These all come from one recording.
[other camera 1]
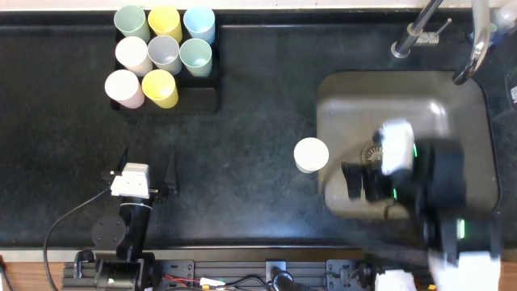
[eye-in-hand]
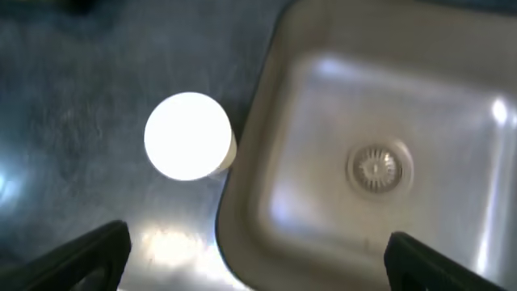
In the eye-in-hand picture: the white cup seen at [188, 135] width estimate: 7 centimetres
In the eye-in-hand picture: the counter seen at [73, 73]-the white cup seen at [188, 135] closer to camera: the white cup
